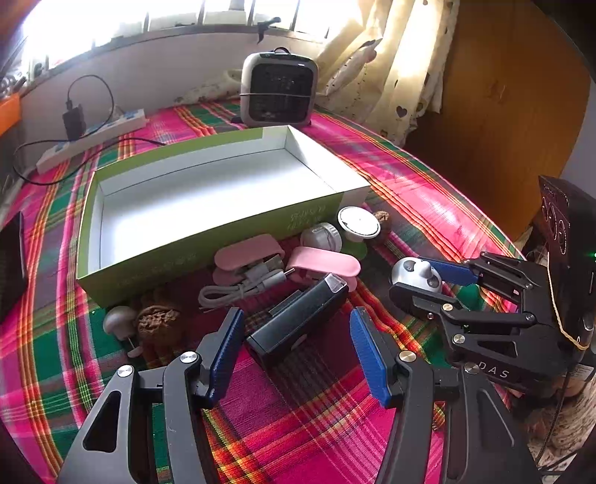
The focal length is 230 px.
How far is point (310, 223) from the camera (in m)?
0.182
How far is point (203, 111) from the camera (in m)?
0.380
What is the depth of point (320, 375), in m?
0.120
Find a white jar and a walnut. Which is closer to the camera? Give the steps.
White jar: pixel (322, 236), depth ≈ 15.7 cm
Walnut: pixel (158, 324), depth ≈ 10.0 cm
Comparison: 10.0 < 15.7
Closer to the camera: walnut
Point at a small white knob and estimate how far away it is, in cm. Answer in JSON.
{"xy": [119, 322], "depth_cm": 9.5}
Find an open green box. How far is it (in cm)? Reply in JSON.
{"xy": [208, 246], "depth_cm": 13.7}
